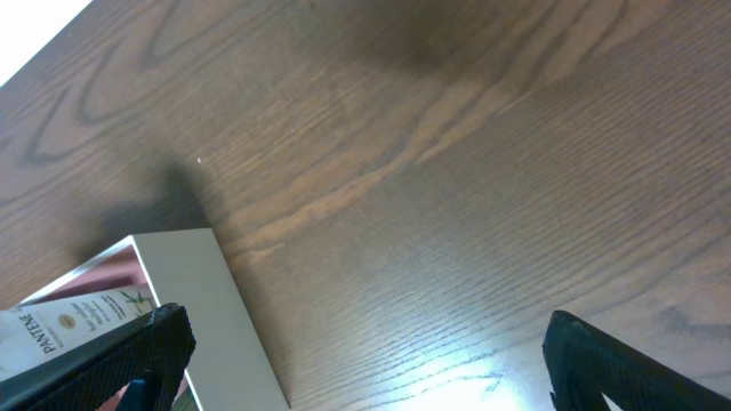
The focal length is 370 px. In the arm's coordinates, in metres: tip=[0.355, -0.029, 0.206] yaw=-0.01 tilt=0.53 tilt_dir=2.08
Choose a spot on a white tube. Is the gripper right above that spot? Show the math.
White tube: pixel (49, 327)
Going straight down, the gripper lands at: (437, 254)
Error right in the image ≈ -0.232 m
Error up in the image ≈ -0.040 m
Image right, in the arm's axes = (cos(yaw), sin(yaw)) = (cos(-0.01), sin(-0.01)) = (1.000, -0.010)
Image up, in the arm's axes = (-sin(yaw), cos(yaw)) = (0.010, 1.000)
Move = error right · image right + error up · image up = -0.232 · (1.000, -0.010) + (-0.040) · (0.010, 1.000) = (-0.232, -0.038) m
Target = tip + move = (0.355, -0.029) + (-0.232, -0.038) = (0.123, -0.067) m
Length of the move = √((-0.232)² + (-0.038)²) = 0.235 m
Lined up (within 0.02 m)? 0.235 ≥ 0.02, so no
